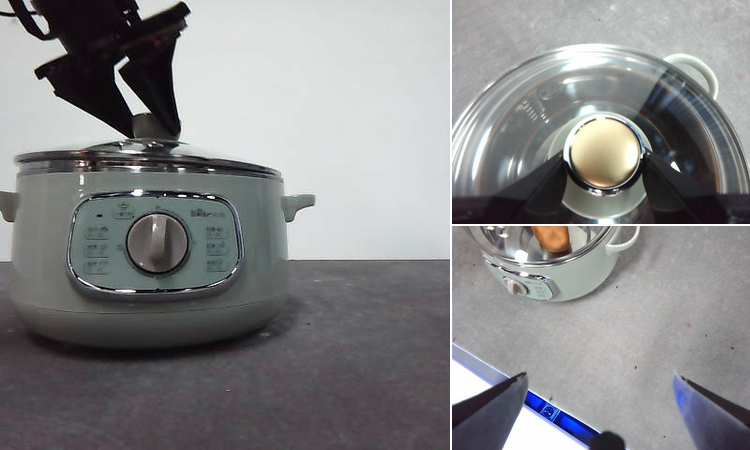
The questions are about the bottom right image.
left or right of the jaws: the potato near (551, 237)
Answer: Left
Does the robot need to move its hand up or down, as its camera sees things, to point at the potato near (551, 237)?
Answer: Up
How far must you still advance to be level with the potato near (551, 237)? Roughly is fine. Say it as you would aloud.
Answer: Ten inches
